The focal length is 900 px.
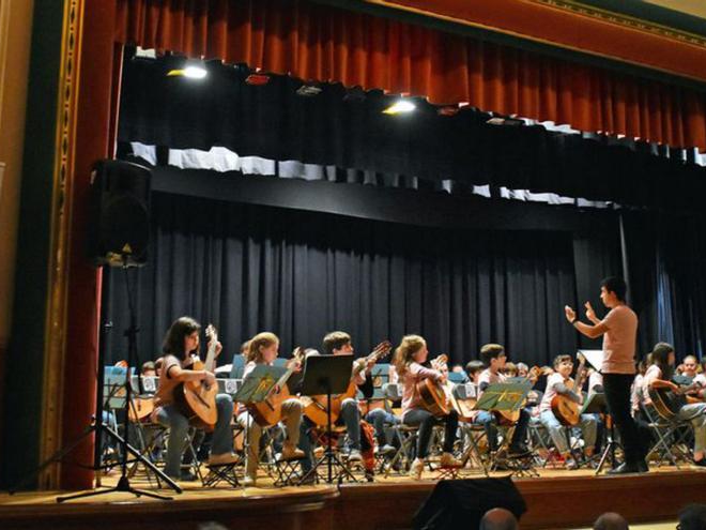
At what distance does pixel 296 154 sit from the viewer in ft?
35.3

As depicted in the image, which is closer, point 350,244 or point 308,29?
point 308,29

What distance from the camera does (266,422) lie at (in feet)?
24.1

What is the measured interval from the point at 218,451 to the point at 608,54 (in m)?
4.93

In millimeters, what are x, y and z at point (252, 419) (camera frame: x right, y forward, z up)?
(-835, 7510, -1286)

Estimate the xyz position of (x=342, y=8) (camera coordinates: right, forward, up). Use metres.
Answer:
(-0.08, 7.39, 2.11)

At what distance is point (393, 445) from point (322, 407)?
267 centimetres

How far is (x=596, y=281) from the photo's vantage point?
1611cm

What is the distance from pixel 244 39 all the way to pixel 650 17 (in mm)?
3938

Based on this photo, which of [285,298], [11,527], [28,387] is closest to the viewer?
[11,527]

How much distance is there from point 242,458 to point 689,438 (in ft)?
18.8

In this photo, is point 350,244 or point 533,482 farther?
point 350,244

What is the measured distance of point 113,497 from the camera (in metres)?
5.16

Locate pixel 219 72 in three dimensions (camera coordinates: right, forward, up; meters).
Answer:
(-1.53, 10.37, 2.22)

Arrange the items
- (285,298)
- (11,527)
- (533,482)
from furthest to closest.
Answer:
(285,298) → (533,482) → (11,527)

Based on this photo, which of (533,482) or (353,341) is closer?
(533,482)

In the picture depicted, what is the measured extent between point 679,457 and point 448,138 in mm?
4798

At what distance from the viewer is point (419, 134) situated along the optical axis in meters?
11.4

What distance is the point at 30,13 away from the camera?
6.14 metres

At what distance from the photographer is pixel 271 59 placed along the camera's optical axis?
7204 millimetres

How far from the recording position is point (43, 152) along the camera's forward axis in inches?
234

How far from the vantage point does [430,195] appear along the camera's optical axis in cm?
1516

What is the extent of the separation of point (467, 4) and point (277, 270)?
7.66 meters
